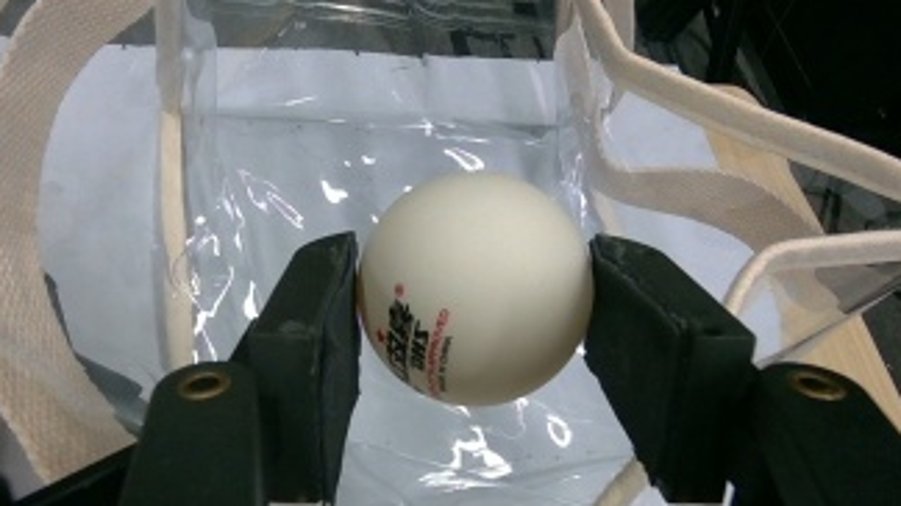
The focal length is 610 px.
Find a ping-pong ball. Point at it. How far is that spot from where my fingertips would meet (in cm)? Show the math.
Where the fingertips would meet: pixel (472, 282), depth ≈ 11.2 cm
Ping-pong ball: pixel (476, 279), depth ≈ 8.4 cm
Forward = object depth - fingertip depth = 8.4 - 11.2 = -2.8 cm
Right of the fingertips ≈ -0.2 cm
Down from the fingertips ≈ -0.2 cm
Total distance = √(forward² + right² + down²) = √((-2.8)² + (-0.2)² + (-0.2)²) = 2.8 cm
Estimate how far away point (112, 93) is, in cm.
31.1
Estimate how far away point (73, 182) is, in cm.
28.7
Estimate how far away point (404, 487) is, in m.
0.271
